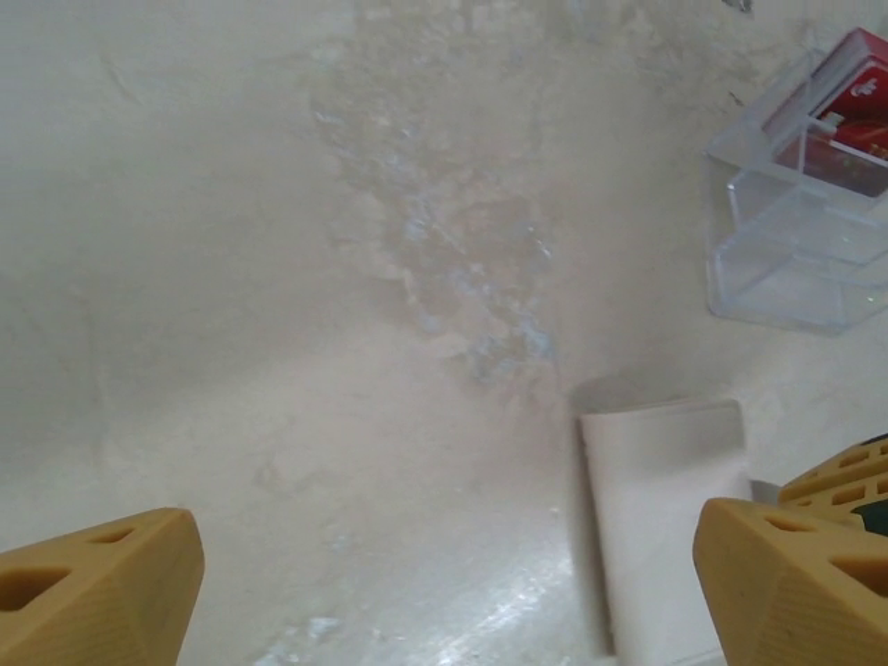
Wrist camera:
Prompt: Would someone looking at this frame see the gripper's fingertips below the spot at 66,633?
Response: No.

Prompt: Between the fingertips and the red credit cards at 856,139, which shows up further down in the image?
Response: The fingertips are further down in the image.

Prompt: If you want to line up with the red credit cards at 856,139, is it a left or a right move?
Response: Right for the red credit cards at 856,139.

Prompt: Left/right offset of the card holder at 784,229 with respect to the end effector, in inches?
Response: 8.1 in right or so.

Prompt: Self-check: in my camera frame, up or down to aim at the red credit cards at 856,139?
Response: Up, in the image.

